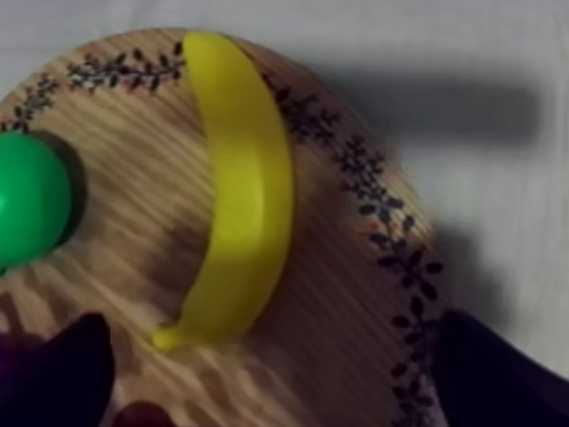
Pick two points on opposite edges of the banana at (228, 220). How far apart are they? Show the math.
True size ≈ 12.5 cm
Edges: (216, 343), (246, 55)
Size in pixels = √((246 - 216)² + (343 - 55)²) = 290 px
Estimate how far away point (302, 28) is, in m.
0.236
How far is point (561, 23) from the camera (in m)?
0.215
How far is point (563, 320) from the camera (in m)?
0.218
